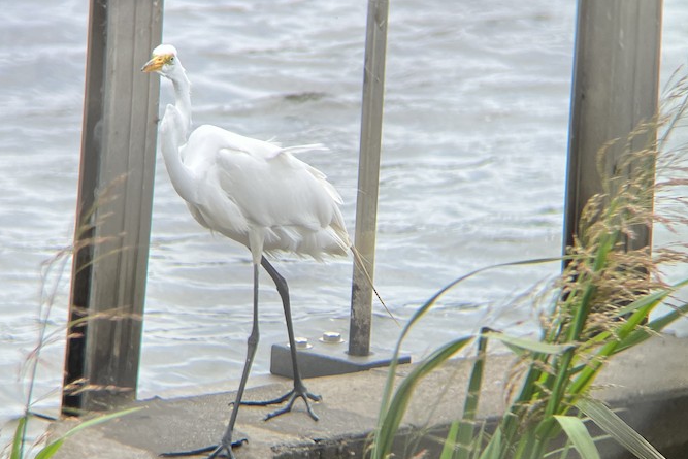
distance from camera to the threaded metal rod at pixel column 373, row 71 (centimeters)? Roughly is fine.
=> About 404 centimeters
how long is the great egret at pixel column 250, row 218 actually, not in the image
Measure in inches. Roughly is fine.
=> About 35 inches
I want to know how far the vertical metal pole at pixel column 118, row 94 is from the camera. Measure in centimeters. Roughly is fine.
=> About 402 centimeters
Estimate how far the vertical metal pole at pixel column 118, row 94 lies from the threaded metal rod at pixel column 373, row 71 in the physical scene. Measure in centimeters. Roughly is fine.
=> About 59 centimeters
